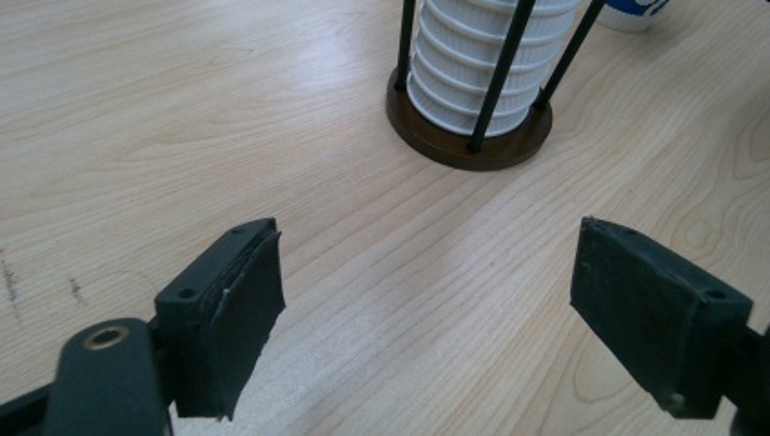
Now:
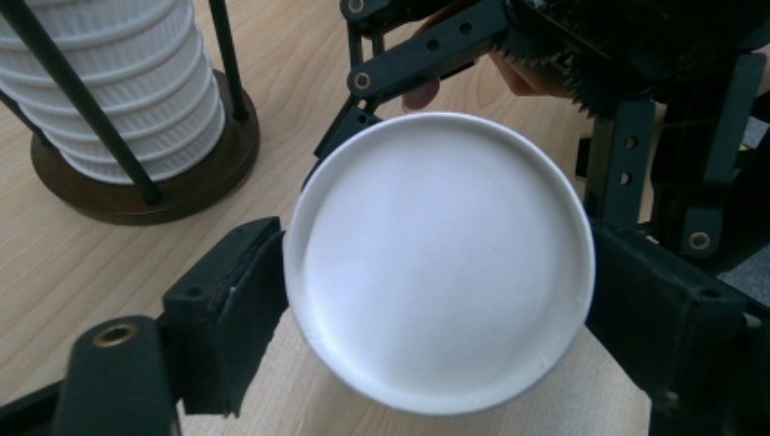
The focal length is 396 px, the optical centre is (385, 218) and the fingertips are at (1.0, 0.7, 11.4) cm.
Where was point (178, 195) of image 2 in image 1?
[490, 152]
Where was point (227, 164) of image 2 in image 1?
[527, 141]
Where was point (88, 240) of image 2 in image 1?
[413, 165]
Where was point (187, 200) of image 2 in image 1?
[496, 158]
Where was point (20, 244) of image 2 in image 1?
[368, 153]
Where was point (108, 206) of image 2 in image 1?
[438, 142]
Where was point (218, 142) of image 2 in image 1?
[522, 122]
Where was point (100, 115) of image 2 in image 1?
[505, 66]
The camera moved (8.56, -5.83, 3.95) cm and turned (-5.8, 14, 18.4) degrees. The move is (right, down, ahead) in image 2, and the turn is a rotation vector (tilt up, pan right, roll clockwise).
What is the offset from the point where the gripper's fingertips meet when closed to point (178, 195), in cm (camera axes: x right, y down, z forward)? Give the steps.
Match in image 1: (490, 152)
Lens distortion: small
With the camera's turn undone = (490, 152) rotated by (5.8, -14, -18.4) degrees = (361, 98)
Parallax in x = 361 - 178 = 183 px
Pixels from centre = 361 - 385 = -24 px
Depth = (focal length * move right - pixels from centre * move ahead) / parallax = (396 * 8.56 - (-24) * 3.95) / 183 = (3389.76 - (-94.8)) / 183 = 3484.56 / 183 = 19.0 cm
Right of the camera = (x - centre x) * depth / focal length = (178 - 385) * 19.0 / 396 = -9.9 cm
Down from the camera = (y - centre y) * depth / focal length = (195 - 218) * 19.0 / 396 = -1.1 cm
Offset = (right, down, depth) - fingertips = (-9.9, -1.1, 19.0) - (1.0, 0.7, 11.4) = (-10.9, -1.8, 7.6) cm
Between the fingers? no
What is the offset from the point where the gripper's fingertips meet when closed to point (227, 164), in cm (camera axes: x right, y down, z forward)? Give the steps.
Match in image 1: (527, 141)
Lens distortion: small
With the camera's turn undone = (527, 141) rotated by (5.8, -14, -18.4) degrees = (392, 78)
Parallax in x = 392 - 227 = 165 px
Pixels from centre = 392 - 385 = 7 px
Depth = (focal length * move right - pixels from centre * move ahead) / parallax = (396 * 8.56 - 7 * 3.95) / 165 = (3389.76 - 27.65) / 165 = 3362.11 / 165 = 20.4 cm
Right of the camera = (x - centre x) * depth / focal length = (227 - 385) * 20.4 / 396 = -8.1 cm
Down from the camera = (y - centre y) * depth / focal length = (164 - 218) * 20.4 / 396 = -2.8 cm
Offset = (right, down, depth) - fingertips = (-8.1, -2.8, 20.4) - (1.0, 0.7, 11.4) = (-9.1, -3.5, 9.0) cm
Between the fingers? no
